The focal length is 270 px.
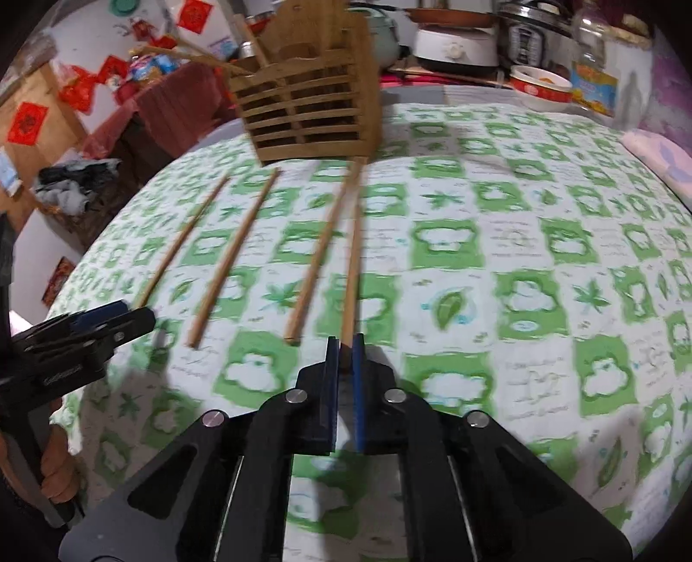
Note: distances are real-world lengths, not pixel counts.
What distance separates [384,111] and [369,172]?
0.180 metres

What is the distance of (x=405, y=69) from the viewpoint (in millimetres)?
537

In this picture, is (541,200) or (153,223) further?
(153,223)

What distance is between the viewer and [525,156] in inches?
7.98

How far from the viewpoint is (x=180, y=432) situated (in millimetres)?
107

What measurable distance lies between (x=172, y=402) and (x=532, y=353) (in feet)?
0.642

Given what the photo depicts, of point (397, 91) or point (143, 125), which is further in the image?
point (143, 125)

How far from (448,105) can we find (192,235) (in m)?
0.389

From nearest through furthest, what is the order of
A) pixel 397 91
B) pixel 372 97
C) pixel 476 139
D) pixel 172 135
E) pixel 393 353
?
pixel 393 353, pixel 372 97, pixel 476 139, pixel 397 91, pixel 172 135

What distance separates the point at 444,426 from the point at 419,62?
764 mm

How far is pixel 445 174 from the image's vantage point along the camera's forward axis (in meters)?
0.201

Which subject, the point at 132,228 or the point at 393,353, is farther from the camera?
the point at 132,228

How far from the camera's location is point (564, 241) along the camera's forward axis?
134mm

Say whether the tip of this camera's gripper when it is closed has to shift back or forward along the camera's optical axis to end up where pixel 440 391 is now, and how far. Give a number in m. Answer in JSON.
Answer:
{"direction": "back", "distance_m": 0.026}

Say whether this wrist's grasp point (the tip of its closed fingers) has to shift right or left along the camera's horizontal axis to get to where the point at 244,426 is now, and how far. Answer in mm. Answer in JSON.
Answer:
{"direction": "left", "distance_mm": 34}

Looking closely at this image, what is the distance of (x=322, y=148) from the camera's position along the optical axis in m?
0.249

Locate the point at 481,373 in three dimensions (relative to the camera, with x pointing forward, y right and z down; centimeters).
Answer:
(10.3, 6.1, 4.3)

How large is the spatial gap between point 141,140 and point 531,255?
2.357 metres

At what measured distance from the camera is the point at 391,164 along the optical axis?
22.7cm

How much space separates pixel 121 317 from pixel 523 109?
1.757 ft

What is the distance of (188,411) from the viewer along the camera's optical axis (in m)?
0.115

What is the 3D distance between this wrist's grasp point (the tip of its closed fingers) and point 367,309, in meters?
0.024

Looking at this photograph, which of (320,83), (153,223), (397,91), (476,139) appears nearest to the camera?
(320,83)

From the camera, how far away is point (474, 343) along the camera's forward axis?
113mm

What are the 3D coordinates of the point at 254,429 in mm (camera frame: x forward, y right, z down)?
(62, -26, 43)

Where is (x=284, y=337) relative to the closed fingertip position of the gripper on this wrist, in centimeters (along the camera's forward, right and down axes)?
(0.8, -3.4, -0.4)

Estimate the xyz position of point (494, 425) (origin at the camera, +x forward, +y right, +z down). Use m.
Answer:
(0.061, 0.044, 0.044)
